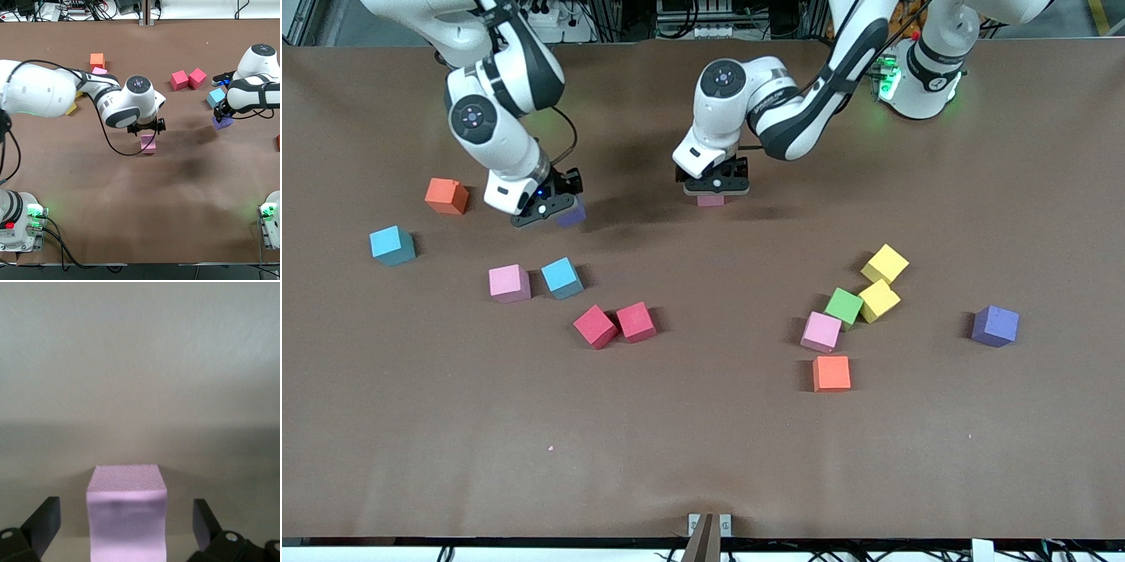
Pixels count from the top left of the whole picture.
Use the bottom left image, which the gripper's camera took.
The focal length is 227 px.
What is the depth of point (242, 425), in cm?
22.5
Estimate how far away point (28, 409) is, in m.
0.208
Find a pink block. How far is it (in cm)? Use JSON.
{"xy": [125, 512], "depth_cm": 17.0}
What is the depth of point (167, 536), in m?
0.239
